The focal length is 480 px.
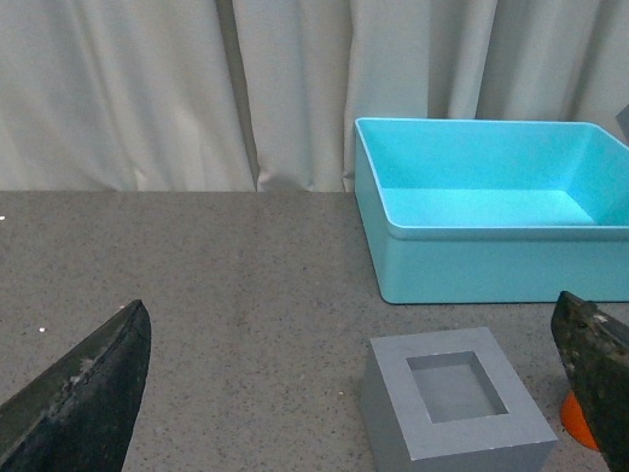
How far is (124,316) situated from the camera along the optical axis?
0.09 metres

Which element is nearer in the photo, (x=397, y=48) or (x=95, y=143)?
(x=397, y=48)

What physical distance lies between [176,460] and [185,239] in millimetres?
273

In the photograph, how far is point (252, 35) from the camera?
510 millimetres

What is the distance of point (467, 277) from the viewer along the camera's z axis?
1.518 ft

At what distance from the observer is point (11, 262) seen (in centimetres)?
51.1

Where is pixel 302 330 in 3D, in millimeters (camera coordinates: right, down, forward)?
(-11, 88, 452)

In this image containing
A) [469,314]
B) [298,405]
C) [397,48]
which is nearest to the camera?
[298,405]

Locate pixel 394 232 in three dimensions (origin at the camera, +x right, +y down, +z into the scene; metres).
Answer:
(0.069, -0.003, 0.423)

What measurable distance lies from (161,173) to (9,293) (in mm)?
239

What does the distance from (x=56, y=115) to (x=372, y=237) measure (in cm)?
40.4

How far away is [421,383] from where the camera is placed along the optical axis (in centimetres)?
32.9

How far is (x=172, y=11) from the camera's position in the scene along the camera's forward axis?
1.676 ft

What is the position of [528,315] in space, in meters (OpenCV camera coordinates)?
(0.212, 0.079, 0.485)

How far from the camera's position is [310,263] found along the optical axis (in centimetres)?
53.5

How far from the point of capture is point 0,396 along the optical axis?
378mm

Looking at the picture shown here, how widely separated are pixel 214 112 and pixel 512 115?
15.32 inches

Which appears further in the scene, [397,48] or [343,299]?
[397,48]

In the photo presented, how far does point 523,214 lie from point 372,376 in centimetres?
39.4

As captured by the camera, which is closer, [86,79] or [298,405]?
[298,405]

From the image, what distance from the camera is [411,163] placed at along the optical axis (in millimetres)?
645

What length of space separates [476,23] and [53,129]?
0.52m

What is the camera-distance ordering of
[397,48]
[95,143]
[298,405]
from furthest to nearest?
[95,143] > [397,48] > [298,405]
